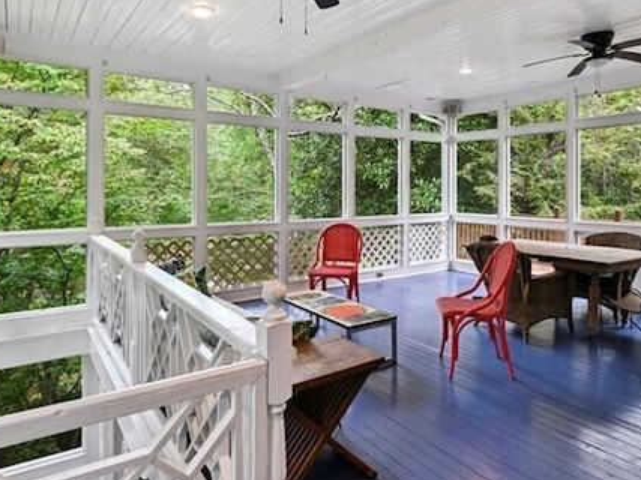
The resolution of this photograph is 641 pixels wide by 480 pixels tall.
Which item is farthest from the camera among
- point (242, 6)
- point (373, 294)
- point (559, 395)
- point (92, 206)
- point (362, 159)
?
point (362, 159)

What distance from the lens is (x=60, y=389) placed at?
6.34 m

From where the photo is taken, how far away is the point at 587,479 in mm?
2264

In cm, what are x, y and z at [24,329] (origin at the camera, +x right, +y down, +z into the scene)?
(-294, 89, 512)

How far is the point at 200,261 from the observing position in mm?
6097

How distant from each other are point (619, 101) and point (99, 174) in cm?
633

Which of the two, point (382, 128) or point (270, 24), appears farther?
point (382, 128)

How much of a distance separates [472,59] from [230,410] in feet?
16.6

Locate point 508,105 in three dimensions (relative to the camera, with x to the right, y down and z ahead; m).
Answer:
(2.90, -2.07, 7.14)

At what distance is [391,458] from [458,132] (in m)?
6.71

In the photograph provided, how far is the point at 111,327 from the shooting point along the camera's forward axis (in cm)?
420

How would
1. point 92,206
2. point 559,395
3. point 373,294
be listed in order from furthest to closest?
point 373,294 → point 92,206 → point 559,395

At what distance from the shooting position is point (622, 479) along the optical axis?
2245 mm

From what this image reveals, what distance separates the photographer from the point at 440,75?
6.19 meters

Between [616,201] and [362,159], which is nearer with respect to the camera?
[616,201]

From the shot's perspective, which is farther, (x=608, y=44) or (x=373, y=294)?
(x=373, y=294)

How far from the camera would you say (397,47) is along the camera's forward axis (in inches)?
174

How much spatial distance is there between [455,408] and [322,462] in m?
1.00

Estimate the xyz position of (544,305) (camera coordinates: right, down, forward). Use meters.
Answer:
(2.17, 0.63, 4.49)

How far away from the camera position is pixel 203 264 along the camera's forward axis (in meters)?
6.12

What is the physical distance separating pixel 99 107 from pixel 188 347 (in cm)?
410

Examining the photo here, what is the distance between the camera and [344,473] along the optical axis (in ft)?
8.15

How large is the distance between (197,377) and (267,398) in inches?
8.9
